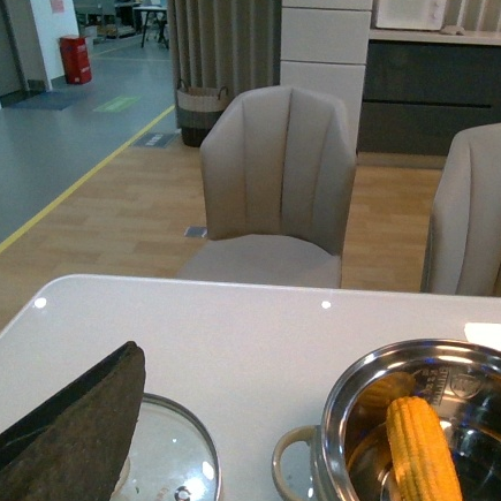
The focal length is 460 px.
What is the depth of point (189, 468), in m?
0.469
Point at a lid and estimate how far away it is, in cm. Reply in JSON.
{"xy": [168, 494], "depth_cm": 44.3}
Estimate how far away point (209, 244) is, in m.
1.511
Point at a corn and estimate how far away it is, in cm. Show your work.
Position in the image: (424, 471)
Endpoints: (395, 476), (452, 462)
Size in the image = √((452 − 395)² + (476 − 462)²) = 59 px
Actual size ≈ 4.7 cm
Depth = focal length × actual size / size in the image = 460 × 4.7 / 59 = 36.6 cm
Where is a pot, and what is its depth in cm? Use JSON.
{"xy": [468, 380], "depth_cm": 43.1}
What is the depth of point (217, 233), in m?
1.521
